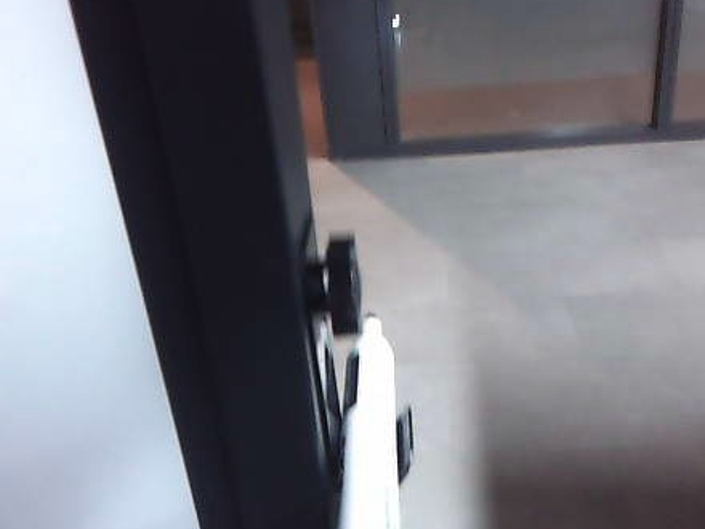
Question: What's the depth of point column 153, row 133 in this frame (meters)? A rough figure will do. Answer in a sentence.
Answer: It's roughly 0.13 meters from the lens.

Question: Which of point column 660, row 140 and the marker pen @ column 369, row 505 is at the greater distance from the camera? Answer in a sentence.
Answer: Point column 660, row 140, it's more distant.

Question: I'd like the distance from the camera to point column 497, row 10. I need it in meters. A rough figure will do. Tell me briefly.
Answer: Close to 2.58 meters.

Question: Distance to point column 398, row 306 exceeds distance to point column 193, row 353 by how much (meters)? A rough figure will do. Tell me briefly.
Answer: Just about 1.70 meters.

